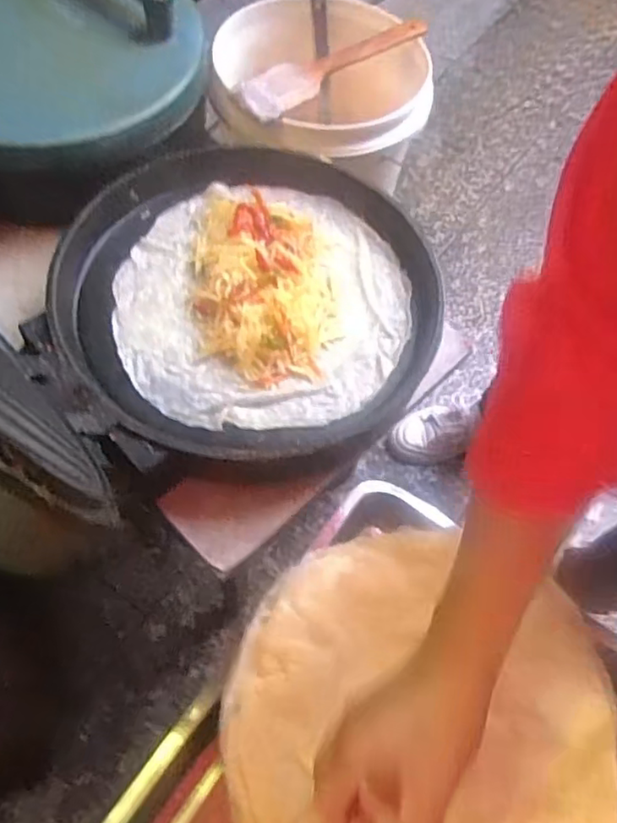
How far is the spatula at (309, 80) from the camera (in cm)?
72.3
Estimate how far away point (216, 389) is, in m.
0.58
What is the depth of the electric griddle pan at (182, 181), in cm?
58.8
